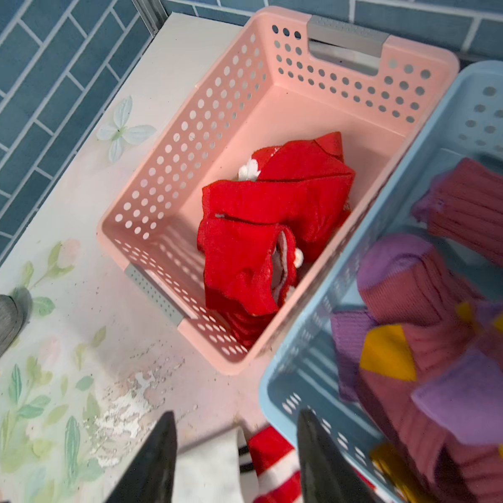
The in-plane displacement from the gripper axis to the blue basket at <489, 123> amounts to 8.4 inches to the right and 3.1 inches up.
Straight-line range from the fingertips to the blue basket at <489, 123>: 11.8 inches.
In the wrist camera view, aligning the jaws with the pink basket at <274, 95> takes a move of 2.2 inches to the right and 4.1 inches up.
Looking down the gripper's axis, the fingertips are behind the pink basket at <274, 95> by 14.1 inches.
